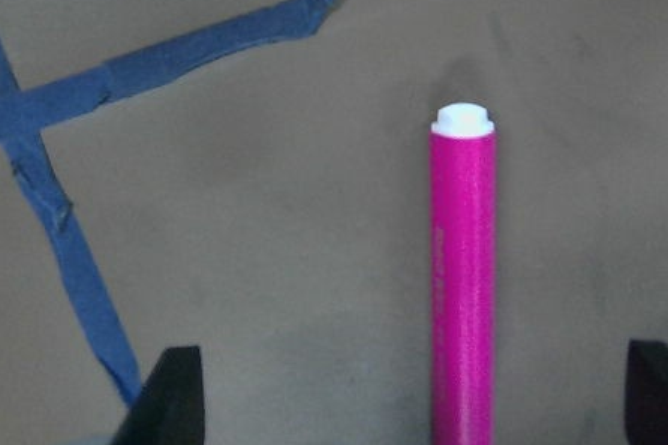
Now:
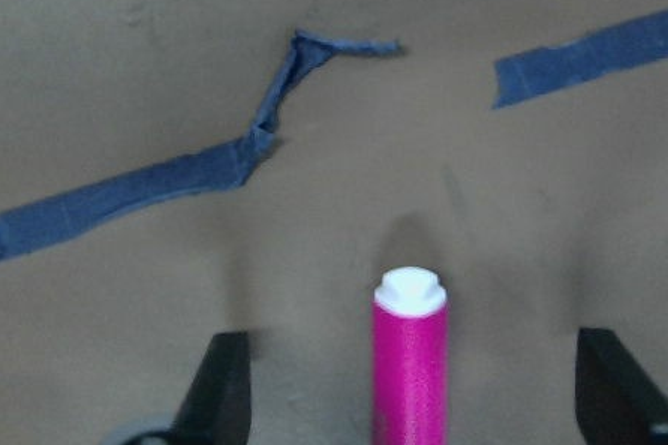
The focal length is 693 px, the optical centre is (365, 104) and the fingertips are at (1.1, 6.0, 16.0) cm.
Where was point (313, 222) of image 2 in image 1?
[376, 66]
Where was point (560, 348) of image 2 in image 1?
[595, 179]
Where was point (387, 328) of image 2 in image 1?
[443, 151]
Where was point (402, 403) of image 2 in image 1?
[457, 215]
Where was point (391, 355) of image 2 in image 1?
[448, 174]
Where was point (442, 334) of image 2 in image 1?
[491, 160]
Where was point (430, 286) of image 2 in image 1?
[481, 116]
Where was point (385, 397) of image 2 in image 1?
[442, 213]
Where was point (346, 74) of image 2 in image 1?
out of view
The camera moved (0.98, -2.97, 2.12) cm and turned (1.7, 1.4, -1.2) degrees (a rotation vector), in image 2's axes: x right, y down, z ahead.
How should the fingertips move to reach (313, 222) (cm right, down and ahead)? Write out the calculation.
In image 1: (376, 66)
Lens distortion: small
Without the rotation = (376, 66) rotated by (-1.7, -1.4, 1.2) degrees = (360, 87)
Parallax in y = 87 - 222 = -135 px
Pixels from centre = 87 - 104 = -17 px
Depth = (focal length * move down - pixels from centre * move ahead) / parallax = (693 * (-2.97) - (-17) * 2.12) / (-135) = (-2058.21 - (-36.04)) / (-135) = -2022.17 / (-135) = 15.0 cm
Right of the camera = (x - centre x) * depth / focal length = (313 - 365) * 15.0 / 693 = -1.1 cm
Down from the camera = (y - centre y) * depth / focal length = (222 - 104) * 15.0 / 693 = 2.6 cm
Offset = (right, down, depth) - fingertips = (-1.1, 2.6, 15.0) - (1.1, 6.0, 16.0) = (-2.2, -3.4, -1.0) cm
Is that point where the fingertips would close? no
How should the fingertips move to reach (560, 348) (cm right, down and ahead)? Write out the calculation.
In image 1: (595, 179)
Lens distortion: small
Without the rotation = (595, 179) rotated by (-1.7, -1.4, 1.2) degrees = (575, 204)
Parallax in y = 204 - 348 = -144 px
Pixels from centre = 204 - 104 = 100 px
Depth = (focal length * move down - pixels from centre * move ahead) / parallax = (693 * (-2.97) - 100 * 2.12) / (-144) = (-2058.21 - 212) / (-144) = -2270.21 / (-144) = 15.8 cm
Right of the camera = (x - centre x) * depth / focal length = (560 - 365) * 15.8 / 693 = 4.4 cm
Down from the camera = (y - centre y) * depth / focal length = (348 - 104) * 15.8 / 693 = 5.6 cm
Offset = (right, down, depth) - fingertips = (4.4, 5.6, 15.8) - (1.1, 6.0, 16.0) = (3.3, -0.4, -0.2) cm
Is that point where the fingertips would close? maybe
